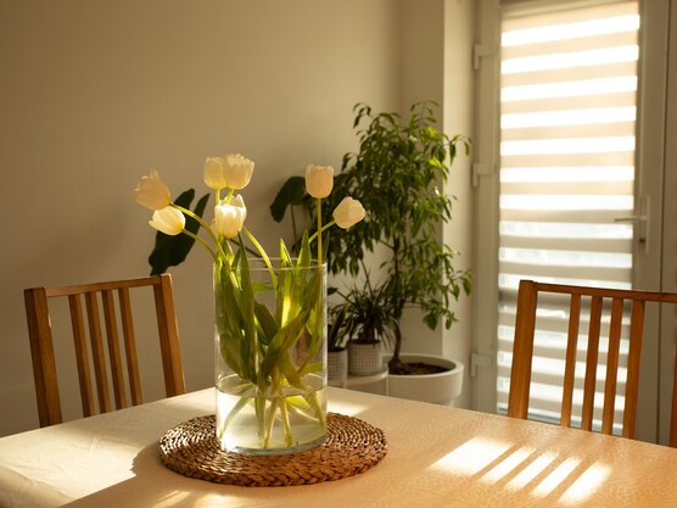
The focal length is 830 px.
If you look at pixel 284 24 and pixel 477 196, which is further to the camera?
pixel 477 196

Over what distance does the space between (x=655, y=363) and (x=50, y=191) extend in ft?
8.94

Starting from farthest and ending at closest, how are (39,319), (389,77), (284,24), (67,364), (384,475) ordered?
(389,77) → (284,24) → (67,364) → (39,319) → (384,475)

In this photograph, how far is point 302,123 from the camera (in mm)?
3712

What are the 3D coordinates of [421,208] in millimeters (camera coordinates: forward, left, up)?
(3566, -361, 195)

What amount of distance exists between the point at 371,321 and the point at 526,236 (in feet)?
3.44

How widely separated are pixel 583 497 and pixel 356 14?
122 inches

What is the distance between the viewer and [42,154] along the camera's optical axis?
274cm

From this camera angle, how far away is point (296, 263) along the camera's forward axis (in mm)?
1556

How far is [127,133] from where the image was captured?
2995 millimetres

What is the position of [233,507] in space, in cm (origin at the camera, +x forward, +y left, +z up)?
(129, 16, -39)

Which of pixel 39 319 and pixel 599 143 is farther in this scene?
pixel 599 143

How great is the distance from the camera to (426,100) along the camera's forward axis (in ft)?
13.7

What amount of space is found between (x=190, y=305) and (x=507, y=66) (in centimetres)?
210

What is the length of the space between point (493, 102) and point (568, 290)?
8.04ft

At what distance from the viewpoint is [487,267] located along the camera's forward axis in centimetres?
434

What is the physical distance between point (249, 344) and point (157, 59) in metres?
1.93

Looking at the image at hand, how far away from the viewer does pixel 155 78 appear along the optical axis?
121 inches

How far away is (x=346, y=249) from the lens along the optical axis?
3.62m

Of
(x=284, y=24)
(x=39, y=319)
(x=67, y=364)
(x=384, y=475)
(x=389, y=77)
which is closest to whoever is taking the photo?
(x=384, y=475)

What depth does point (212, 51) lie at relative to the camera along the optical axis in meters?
3.29

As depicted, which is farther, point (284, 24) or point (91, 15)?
point (284, 24)

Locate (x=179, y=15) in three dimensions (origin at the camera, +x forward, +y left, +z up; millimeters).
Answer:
(3148, 605, 909)
